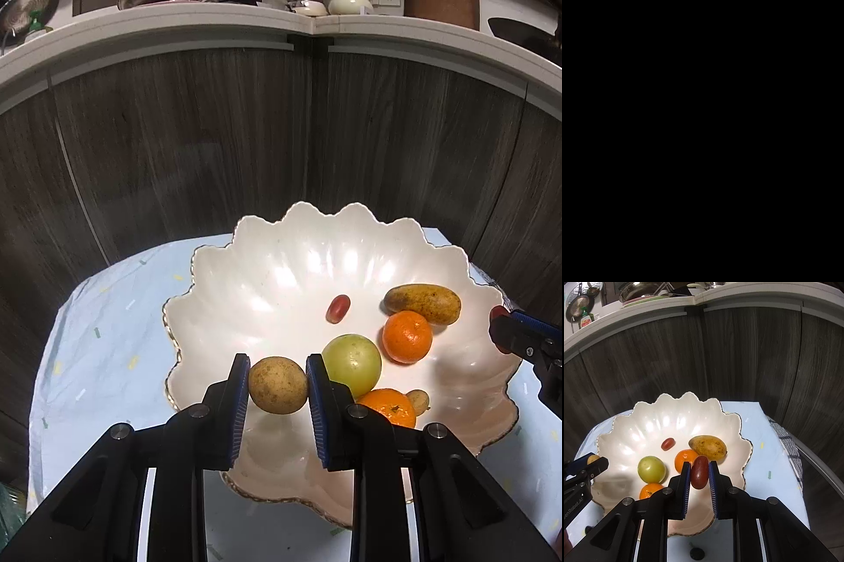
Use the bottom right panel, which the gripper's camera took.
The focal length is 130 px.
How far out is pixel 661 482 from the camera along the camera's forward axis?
0.675 feet

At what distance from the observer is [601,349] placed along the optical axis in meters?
0.29

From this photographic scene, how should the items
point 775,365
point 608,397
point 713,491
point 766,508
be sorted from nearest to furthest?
point 766,508 → point 713,491 → point 775,365 → point 608,397

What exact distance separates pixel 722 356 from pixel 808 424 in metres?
0.35

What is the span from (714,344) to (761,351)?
0.21m

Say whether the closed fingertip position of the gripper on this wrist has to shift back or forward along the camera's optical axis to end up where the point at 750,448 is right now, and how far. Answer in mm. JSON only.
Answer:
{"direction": "forward", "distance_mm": 42}

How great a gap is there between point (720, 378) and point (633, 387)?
335 mm

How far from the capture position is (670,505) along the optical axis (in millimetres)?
65

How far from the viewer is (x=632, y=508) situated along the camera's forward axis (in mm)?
56

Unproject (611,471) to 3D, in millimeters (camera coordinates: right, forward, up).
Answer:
(-182, 201, -95)

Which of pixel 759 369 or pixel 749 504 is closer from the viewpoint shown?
pixel 749 504

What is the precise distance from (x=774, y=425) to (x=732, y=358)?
0.25 m

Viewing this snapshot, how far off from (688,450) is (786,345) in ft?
0.99

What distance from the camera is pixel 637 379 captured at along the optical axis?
0.42 meters

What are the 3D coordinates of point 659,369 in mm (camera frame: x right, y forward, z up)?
(-164, 453, 198)

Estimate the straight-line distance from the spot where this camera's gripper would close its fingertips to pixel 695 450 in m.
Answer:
0.09

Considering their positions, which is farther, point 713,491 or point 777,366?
point 777,366

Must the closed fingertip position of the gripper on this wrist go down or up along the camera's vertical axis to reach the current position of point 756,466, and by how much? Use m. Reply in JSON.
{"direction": "down", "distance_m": 0.034}

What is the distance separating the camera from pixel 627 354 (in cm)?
35.2

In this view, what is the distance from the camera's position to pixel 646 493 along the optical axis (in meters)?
0.16

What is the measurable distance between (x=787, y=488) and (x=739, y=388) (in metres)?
0.35

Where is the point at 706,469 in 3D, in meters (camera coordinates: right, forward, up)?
(0.002, 0.120, -0.045)

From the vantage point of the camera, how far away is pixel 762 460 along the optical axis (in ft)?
0.72

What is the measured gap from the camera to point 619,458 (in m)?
0.23

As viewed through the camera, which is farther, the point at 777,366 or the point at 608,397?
the point at 608,397

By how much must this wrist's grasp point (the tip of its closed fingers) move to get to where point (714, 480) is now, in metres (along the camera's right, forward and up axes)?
(0.011, -0.039, 0.002)

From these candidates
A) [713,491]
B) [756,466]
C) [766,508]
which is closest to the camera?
[766,508]
